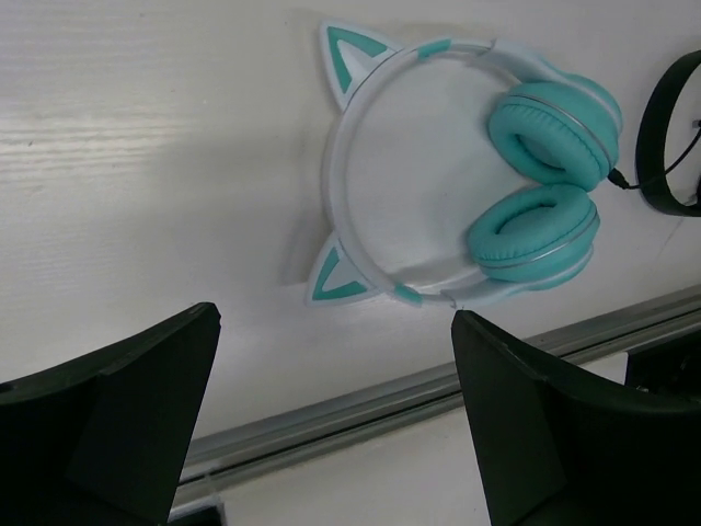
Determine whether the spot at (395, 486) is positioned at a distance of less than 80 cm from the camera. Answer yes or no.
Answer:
yes
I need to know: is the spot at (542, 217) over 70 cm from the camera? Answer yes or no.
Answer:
no
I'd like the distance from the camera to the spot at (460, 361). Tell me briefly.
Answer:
The depth is 13.8 cm.
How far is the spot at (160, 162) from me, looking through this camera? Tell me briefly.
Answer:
The spot at (160, 162) sits about 24.6 cm away.
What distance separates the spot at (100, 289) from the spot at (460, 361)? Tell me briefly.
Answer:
~21.4 cm
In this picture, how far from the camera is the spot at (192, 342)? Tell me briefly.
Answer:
Maybe 12.9 cm.
